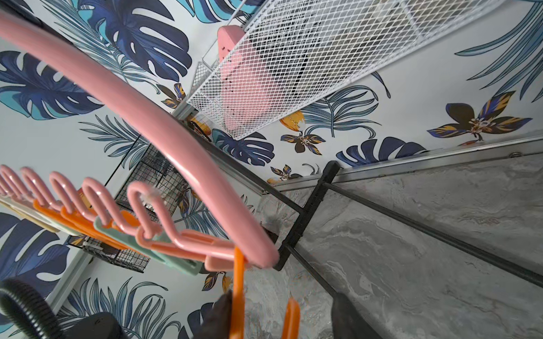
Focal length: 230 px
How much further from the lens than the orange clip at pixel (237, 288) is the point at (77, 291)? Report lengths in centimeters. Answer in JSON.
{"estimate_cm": 49.1}

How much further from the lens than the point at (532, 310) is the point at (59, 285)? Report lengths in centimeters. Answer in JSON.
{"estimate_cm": 28.8}

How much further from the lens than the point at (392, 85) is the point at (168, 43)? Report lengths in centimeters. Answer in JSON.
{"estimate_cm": 9.4}

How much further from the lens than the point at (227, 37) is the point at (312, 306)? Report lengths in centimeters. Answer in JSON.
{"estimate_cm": 15.0}

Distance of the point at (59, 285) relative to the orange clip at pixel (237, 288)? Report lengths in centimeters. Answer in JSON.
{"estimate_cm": 68.4}

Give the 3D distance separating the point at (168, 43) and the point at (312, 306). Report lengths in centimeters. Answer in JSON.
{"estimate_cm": 58.8}

